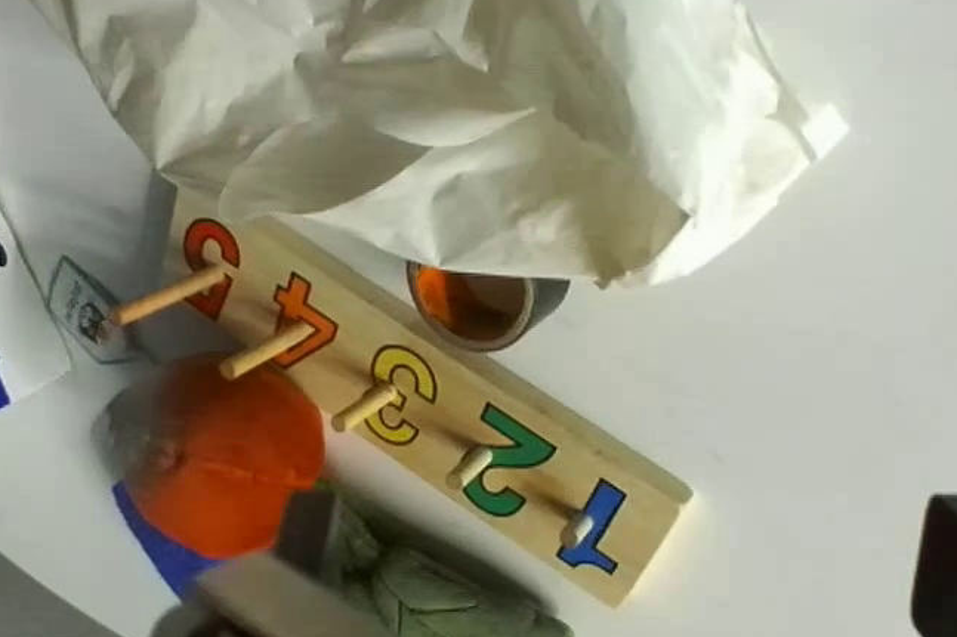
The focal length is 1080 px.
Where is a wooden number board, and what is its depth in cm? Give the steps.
Location: (438, 408)
Opposite edges: (179, 243), (659, 553)
Size in the image = sqrt((659 - 179)**2 + (553 - 243)**2) = 571 px
Actual size ~ 20.9 cm
Depth = focal length * actual size / size in the image = 1080 * 20.9 / 571 = 39.5 cm
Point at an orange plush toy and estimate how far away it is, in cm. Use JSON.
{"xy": [224, 451], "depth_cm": 37.5}
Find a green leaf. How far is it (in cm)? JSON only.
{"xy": [457, 624], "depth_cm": 40.1}
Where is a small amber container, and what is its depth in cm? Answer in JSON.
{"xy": [481, 305], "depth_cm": 35.4}
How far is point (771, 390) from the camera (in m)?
0.332
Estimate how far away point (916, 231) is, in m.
0.296
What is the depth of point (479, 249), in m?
0.319
